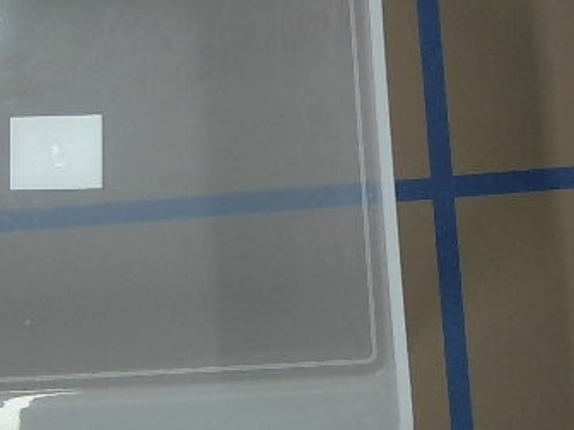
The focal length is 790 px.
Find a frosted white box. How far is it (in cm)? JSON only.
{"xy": [53, 149], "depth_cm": 37.5}
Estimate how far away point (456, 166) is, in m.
0.362
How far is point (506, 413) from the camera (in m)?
0.357
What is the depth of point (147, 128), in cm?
37.2
